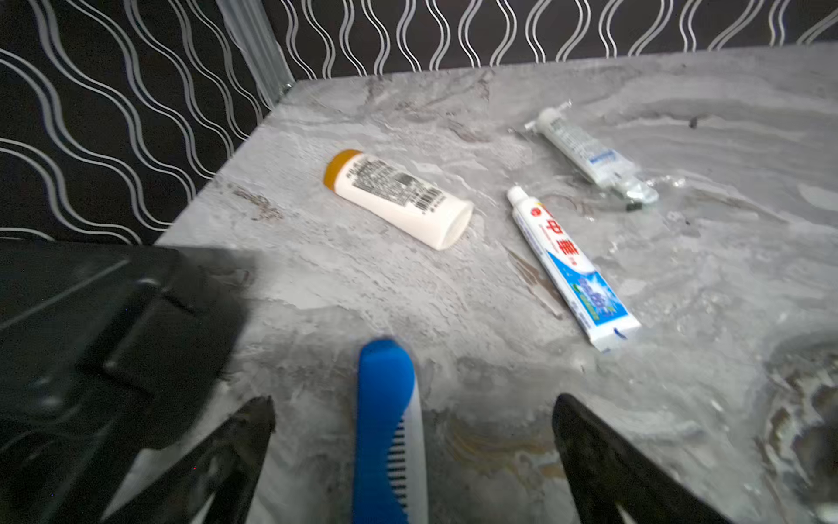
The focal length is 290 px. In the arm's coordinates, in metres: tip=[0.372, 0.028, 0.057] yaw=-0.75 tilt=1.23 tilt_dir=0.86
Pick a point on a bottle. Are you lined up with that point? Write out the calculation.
Bottle: at (426, 212)
Spot straight below the gripper: (422, 443)
Gap right in the picture ≈ 0.008 m
Gap up in the picture ≈ 0.114 m
Picture right, in the arm's axes = (cos(yaw), sin(yaw)) = (cos(-0.75), sin(-0.75)) = (0.732, -0.682)
Picture up, in the arm's axes = (-sin(yaw), cos(yaw)) = (0.682, 0.732)
Move = gap right × picture right + gap up × picture up = 0.008 × (0.732, -0.682) + 0.114 × (0.682, 0.732) = (0.084, 0.078) m
Goal = tip + move = (0.372, 0.028) + (0.084, 0.078) = (0.456, 0.106) m
Length of the move = √(0.084² + 0.078²) = 0.115 m
Lined up (within 0.02 m)? 0.115 ≥ 0.02, so no
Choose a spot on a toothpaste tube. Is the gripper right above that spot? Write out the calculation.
Toothpaste tube: at (603, 317)
Spot straight below the gripper: (422, 443)
Gap right in the picture ≈ 0.092 m
Gap up in the picture ≈ 0.047 m
Picture right, in the arm's axes = (cos(yaw), sin(yaw)) = (cos(-0.75), sin(-0.75)) = (0.732, -0.682)
Picture up, in the arm's axes = (-sin(yaw), cos(yaw)) = (0.682, 0.732)
Move = gap right × picture right + gap up × picture up = 0.092 × (0.732, -0.682) + 0.047 × (0.682, 0.732) = (0.099, -0.028) m
Goal = tip + move = (0.372, 0.028) + (0.099, -0.028) = (0.471, 0.000) m
Length of the move = √(0.099² + (-0.028)²) = 0.103 m
Lined up (within 0.02 m)? 0.103 ≥ 0.02, so no
